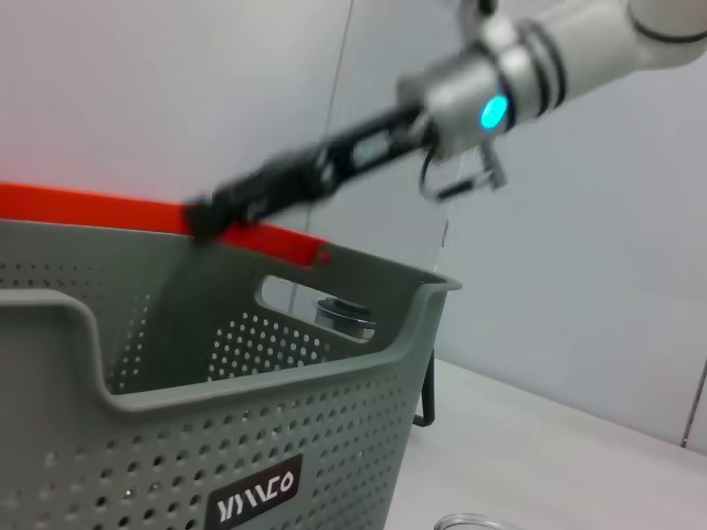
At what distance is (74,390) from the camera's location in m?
0.206

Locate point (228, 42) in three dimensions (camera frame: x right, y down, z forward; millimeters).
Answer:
(-99, -190, 567)

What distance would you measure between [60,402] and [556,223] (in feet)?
2.727

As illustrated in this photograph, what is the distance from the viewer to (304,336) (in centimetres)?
50.9

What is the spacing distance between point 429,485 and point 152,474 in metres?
0.378

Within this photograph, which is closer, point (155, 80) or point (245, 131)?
point (155, 80)

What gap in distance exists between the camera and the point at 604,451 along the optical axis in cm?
75.5

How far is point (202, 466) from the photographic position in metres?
0.259

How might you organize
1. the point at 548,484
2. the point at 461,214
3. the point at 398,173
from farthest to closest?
the point at 461,214 > the point at 398,173 > the point at 548,484

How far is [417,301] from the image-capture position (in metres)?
0.367

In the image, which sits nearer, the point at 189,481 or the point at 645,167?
the point at 189,481

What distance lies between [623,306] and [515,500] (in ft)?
1.306

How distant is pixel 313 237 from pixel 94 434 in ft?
1.015

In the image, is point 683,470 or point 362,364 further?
point 683,470

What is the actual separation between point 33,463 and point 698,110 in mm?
866

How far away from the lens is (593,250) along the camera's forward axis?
0.907 metres

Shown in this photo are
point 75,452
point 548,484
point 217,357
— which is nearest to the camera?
point 75,452

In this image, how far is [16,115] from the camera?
437mm

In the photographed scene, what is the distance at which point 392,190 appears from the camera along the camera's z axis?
86.3 cm

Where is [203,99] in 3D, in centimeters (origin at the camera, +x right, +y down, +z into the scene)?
(-11.8, -14.1, 56.1)

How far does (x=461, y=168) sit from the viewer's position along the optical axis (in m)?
1.026

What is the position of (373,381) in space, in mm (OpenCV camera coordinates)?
(14, 59, 352)

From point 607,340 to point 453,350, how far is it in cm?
22.1
